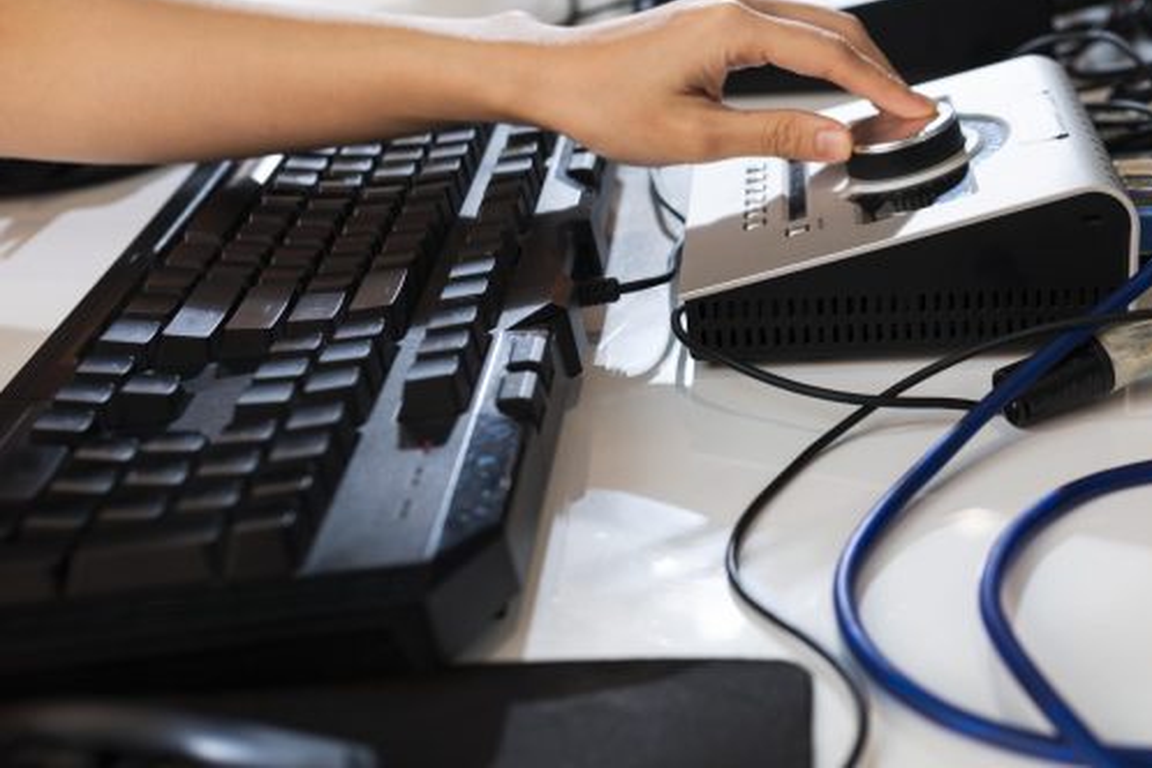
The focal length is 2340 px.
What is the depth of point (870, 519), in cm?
63.7
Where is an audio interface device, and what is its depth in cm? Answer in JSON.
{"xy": [912, 225], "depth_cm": 70.7}
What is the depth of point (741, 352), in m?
0.72
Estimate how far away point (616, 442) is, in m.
0.69
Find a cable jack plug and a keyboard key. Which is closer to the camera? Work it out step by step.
Cable jack plug: at (1095, 371), depth ≈ 68.3 cm
Keyboard key: at (146, 556), depth ≈ 58.7 cm
Comparison: 58.7 < 68.3
Closer: keyboard key
